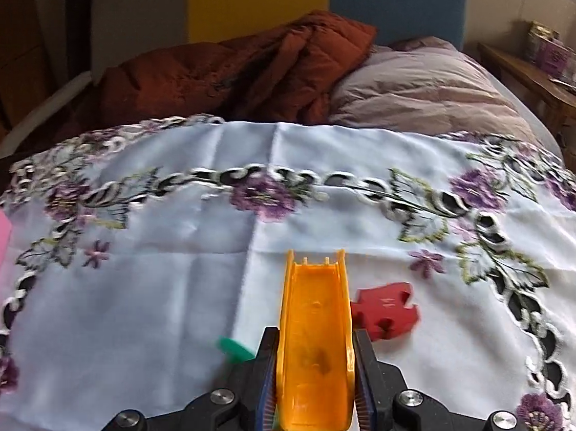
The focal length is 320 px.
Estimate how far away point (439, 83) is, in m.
0.433
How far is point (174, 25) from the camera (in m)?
0.633
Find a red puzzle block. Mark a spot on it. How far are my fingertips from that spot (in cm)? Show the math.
Where the fingertips would meet: pixel (317, 341), depth ≈ 12.9 cm
Red puzzle block: pixel (380, 309), depth ≈ 19.0 cm
Forward = object depth − fingertip depth = 19.0 − 12.9 = 6.1 cm
Right of the fingertips ≈ 4.0 cm
Down from the fingertips ≈ -0.3 cm
Distance = √(forward² + right² + down²) = √(6.1² + 4.0² + (-0.3)²) = 7.3 cm
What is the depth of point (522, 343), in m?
0.186
